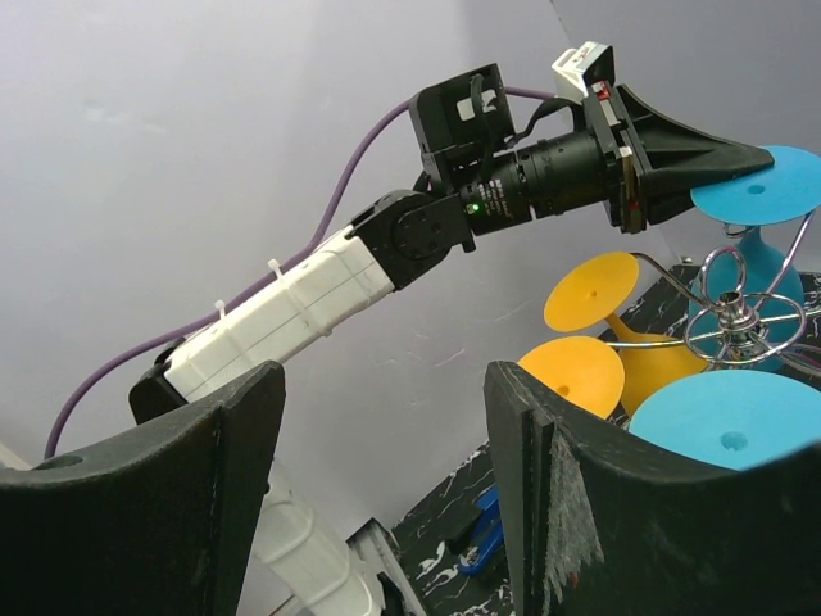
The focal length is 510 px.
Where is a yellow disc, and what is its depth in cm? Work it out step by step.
Location: (599, 285)
Endpoints: (546, 319), (638, 264)
Span in the image = sqrt((638 - 546)**2 + (319 - 264)**2) = 107 px
Actual span ~ 7.3 cm
Depth = focal length * actual span / span in the image = 510 * 7.3 / 107 = 34.8 cm
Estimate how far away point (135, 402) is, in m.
0.357
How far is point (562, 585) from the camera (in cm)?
8.2
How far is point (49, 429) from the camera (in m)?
0.663
